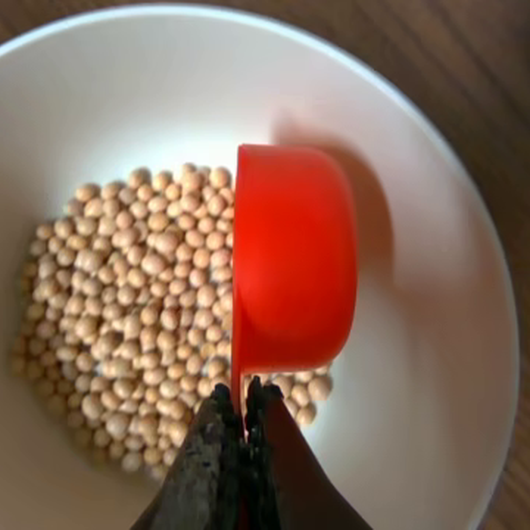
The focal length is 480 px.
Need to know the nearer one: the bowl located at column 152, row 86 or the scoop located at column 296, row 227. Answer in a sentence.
When the bowl located at column 152, row 86 and the scoop located at column 296, row 227 are compared by distance to the camera, the closer is the scoop.
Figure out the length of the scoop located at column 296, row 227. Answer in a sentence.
Measured along its longest side, the scoop located at column 296, row 227 is about 0.052m.
